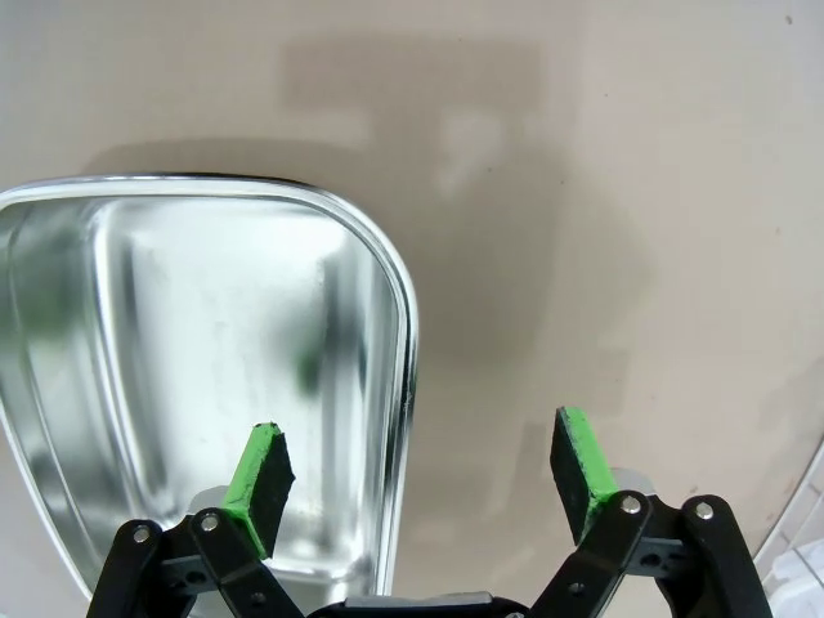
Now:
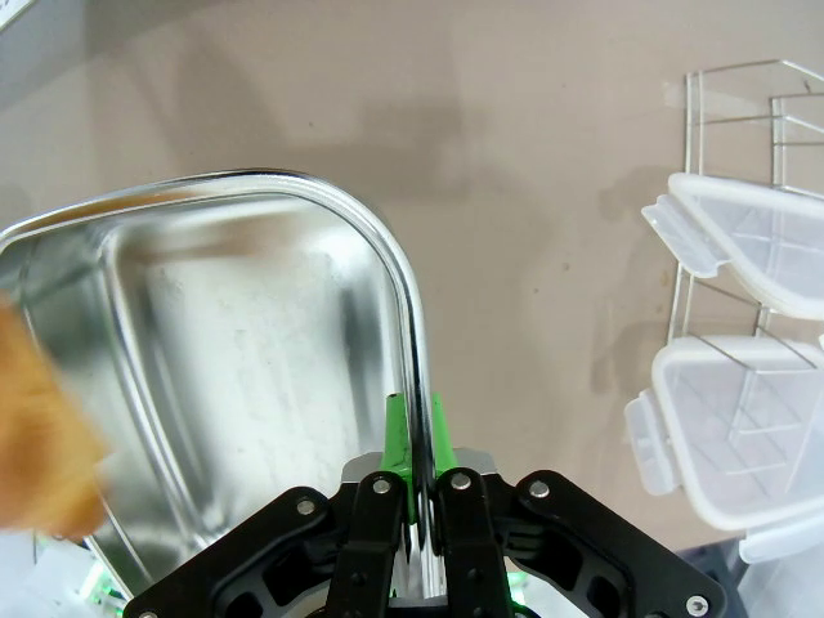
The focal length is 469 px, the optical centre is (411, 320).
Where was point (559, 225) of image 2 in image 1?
[706, 441]
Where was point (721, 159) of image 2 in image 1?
out of view
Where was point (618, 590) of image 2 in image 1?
on the gripper
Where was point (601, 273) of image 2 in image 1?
[730, 492]
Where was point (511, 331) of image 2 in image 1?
hidden
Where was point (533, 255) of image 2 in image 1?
[660, 480]
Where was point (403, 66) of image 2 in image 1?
[533, 144]
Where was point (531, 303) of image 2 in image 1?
hidden
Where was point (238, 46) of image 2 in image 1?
[181, 51]
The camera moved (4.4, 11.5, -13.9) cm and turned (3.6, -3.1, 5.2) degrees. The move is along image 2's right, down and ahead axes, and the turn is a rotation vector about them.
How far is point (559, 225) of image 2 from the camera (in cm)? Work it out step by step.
In image 1: (706, 441)
Lens distortion: too large to triangulate
Estimated depth ≈ 30.1 cm
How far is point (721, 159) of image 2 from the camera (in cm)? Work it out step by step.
In image 1: out of view, so can't triangulate
Estimated depth ≈ 28.0 cm
